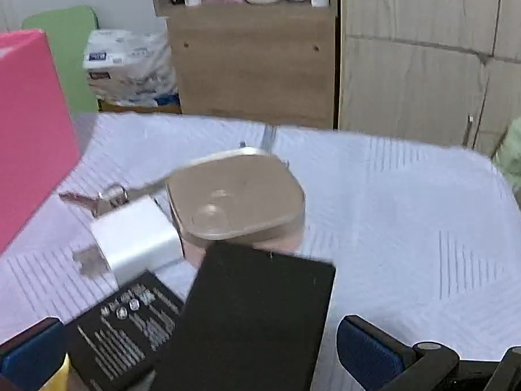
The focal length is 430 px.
Q: Looking at the picture, what's the actual width of the white charger plug? Give it in centimeters. A rough figure will do. Leave out the unit.
A: 4
Q: Report the depth value at the black battery. Give it in centimeters. A rough figure will do. Leave out the unit.
A: 19
Q: From this vantage point, how far off is the tan rounded case? Give it in centimeters. A rough figure will do. Leave out the unit.
A: 23
Q: How far back from the lens is the counter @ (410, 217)? Give it in centimeters. A rough figure will do. Leave out the unit.
A: 24
Q: distance from camera to the white charger plug? Give it in centimeters. A rough figure will do. Leave out the unit.
A: 21
